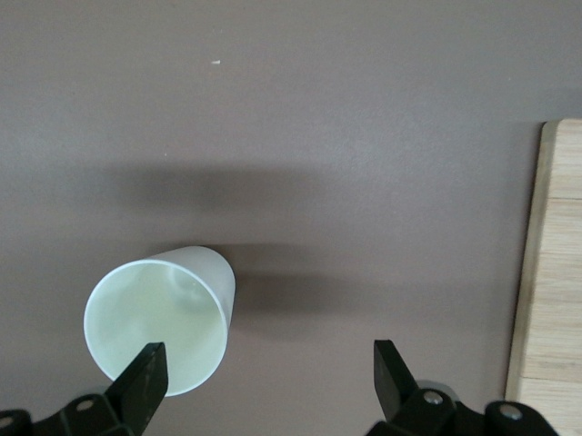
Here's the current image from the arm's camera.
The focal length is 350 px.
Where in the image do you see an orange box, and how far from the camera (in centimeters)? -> No orange box in view.
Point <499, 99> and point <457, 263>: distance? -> 11.7 centimeters.
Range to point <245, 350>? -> 26.6 centimeters.
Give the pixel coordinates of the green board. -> No green board in this image.
